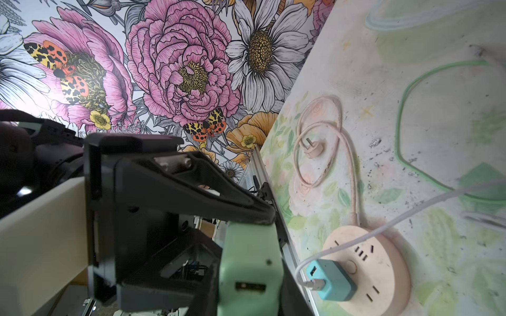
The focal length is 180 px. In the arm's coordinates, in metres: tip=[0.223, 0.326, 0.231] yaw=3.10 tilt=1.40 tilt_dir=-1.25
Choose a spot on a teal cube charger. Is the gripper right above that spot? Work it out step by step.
Teal cube charger: at (340, 289)
Where the gripper would land: (452, 293)
Error right in the image: about -0.080 m
Error up in the image: about 0.011 m
Image right, in the arm's axes = (cos(yaw), sin(yaw)) = (cos(3.10), sin(3.10)) = (-0.999, 0.042)
Image up, in the arm's axes = (-sin(yaw), cos(yaw)) = (-0.042, -0.999)
Move = error right * image right + error up * image up = -0.080 * (-0.999, 0.042) + 0.011 * (-0.042, -0.999) = (0.079, -0.014) m
Target = tip + move = (0.223, 0.326) + (0.079, -0.014) = (0.302, 0.312) m
Distance to move = sqrt(0.079^2 + (-0.014)^2) = 0.080 m
Lined up (within 0.02 m)? 0.080 >= 0.02, so no
